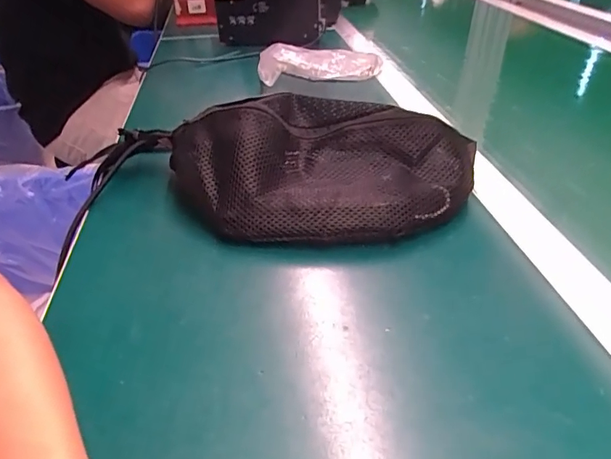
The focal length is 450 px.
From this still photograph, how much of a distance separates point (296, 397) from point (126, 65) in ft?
2.961

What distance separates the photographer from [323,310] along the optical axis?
304mm

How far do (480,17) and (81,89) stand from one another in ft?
3.322

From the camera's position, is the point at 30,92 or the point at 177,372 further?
the point at 30,92

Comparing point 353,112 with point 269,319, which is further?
point 353,112

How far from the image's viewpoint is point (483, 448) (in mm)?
227

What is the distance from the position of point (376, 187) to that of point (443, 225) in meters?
0.064

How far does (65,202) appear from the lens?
2.641 feet

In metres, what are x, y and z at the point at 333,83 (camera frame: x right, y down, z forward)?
(0.041, -0.212, 0.660)

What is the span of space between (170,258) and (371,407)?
0.650 feet

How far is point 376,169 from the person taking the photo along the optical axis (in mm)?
385

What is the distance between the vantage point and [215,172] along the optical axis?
36.9 centimetres

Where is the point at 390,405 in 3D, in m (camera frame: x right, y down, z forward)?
(0.047, 0.097, 0.252)

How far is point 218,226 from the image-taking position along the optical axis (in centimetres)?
36.3

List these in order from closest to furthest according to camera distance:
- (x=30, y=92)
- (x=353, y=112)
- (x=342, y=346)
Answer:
(x=342, y=346) → (x=353, y=112) → (x=30, y=92)

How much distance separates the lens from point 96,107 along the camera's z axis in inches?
37.30

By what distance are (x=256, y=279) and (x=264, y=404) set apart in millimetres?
104

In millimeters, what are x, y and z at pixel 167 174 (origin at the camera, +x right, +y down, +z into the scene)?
(-141, -56, 467)

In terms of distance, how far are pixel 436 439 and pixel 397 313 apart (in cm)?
8.4

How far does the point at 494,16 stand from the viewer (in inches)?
47.95

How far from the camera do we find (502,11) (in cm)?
120.6

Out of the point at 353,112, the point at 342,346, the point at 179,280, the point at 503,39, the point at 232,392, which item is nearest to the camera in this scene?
the point at 232,392

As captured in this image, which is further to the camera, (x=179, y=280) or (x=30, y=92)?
(x=30, y=92)
